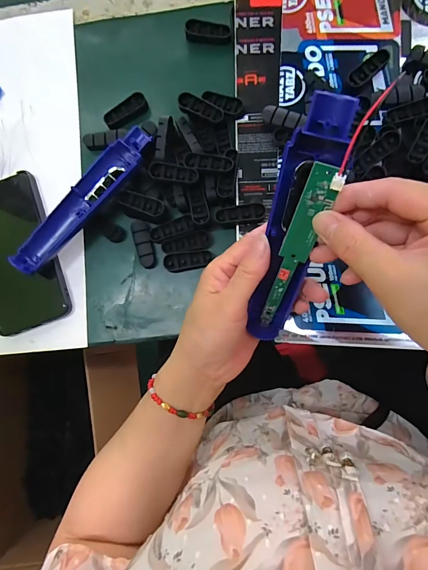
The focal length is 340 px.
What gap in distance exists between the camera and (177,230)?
33.6 cm

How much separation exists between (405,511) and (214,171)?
0.291m

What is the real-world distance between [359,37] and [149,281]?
322 millimetres

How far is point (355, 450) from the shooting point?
25.9 centimetres

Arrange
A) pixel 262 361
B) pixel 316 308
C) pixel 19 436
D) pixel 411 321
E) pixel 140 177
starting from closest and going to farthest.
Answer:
pixel 411 321
pixel 316 308
pixel 140 177
pixel 262 361
pixel 19 436

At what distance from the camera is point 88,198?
0.331 metres

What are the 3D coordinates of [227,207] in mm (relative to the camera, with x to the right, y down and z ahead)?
(13, -76, 332)

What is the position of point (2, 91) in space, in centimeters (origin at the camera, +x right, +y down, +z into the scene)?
(-23.3, -21.3, 36.9)

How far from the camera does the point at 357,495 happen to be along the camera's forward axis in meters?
0.196

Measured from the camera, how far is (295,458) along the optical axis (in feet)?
0.766

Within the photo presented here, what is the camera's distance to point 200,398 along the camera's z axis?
27.1cm

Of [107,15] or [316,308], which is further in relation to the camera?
[107,15]

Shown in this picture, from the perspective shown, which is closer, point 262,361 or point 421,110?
point 421,110

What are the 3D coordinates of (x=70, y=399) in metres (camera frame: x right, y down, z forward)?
(-0.427, 0.339, 0.998)

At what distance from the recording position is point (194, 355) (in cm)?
24.8

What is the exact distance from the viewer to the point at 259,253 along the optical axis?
0.238 m

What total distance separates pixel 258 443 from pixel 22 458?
932mm

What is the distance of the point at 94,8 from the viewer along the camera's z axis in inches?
14.76

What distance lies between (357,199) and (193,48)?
0.289m

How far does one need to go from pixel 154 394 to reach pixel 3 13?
0.460m

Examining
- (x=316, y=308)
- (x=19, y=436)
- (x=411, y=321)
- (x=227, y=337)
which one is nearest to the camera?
(x=411, y=321)

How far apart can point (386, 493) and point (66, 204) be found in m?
0.347
